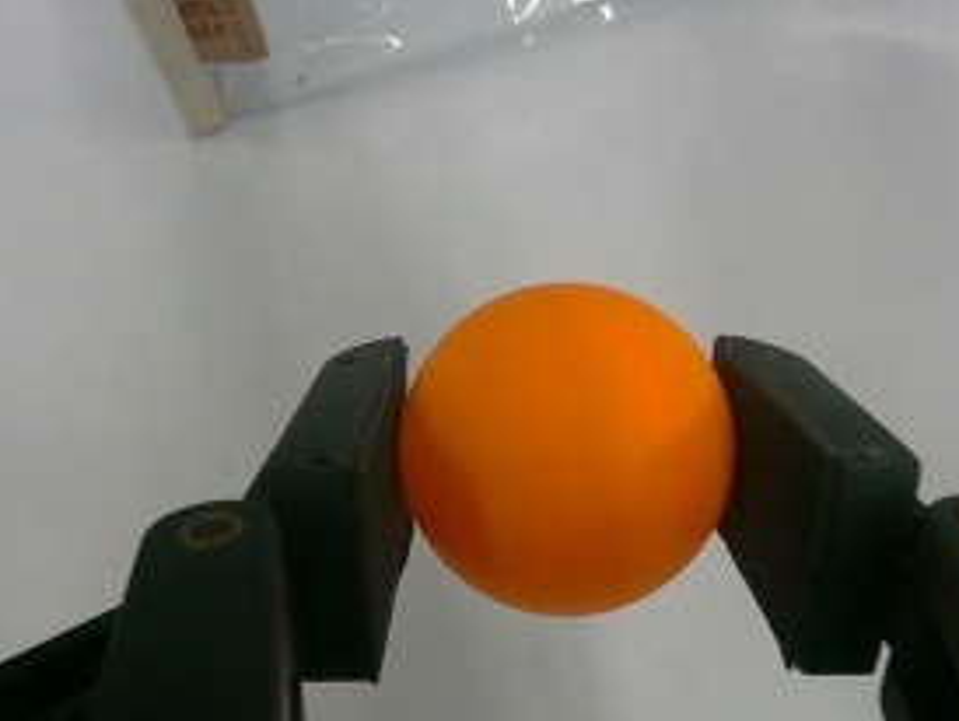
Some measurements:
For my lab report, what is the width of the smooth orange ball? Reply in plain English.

Looks like 0.042 m.

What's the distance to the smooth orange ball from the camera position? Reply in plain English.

It's about 0.088 m away.

